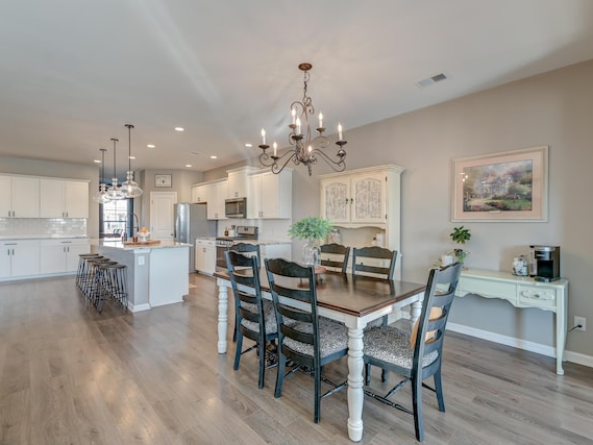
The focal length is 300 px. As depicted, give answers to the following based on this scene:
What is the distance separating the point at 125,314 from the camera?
13.8 ft

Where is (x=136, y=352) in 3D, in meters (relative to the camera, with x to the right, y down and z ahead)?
(-1.57, 1.27, 2.97)

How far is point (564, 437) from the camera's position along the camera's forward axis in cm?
184

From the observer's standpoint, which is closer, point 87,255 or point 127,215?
point 87,255

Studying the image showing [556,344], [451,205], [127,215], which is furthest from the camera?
[127,215]

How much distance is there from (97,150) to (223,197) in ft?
8.64

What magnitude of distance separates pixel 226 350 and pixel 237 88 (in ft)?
8.98

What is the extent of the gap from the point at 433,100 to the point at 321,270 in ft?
8.13

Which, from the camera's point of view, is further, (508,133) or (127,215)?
(127,215)

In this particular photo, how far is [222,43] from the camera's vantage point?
2.46 metres

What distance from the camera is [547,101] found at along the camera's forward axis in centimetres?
296

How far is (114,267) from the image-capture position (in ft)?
14.8

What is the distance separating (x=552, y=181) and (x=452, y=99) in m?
1.39

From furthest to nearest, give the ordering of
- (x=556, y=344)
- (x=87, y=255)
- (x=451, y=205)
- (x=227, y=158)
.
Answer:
(x=227, y=158) → (x=87, y=255) → (x=451, y=205) → (x=556, y=344)

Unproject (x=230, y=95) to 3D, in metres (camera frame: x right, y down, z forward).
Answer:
(-0.75, -1.46, 3.48)

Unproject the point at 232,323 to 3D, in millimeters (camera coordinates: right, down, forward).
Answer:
(-778, 1233, 3716)

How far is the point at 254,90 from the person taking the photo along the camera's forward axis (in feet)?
11.0

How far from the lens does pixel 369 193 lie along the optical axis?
409 cm

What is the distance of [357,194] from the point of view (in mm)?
4237

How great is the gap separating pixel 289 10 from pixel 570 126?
2778 mm

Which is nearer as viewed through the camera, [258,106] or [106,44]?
[106,44]

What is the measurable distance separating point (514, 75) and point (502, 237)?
163 centimetres

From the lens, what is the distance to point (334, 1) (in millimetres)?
2013
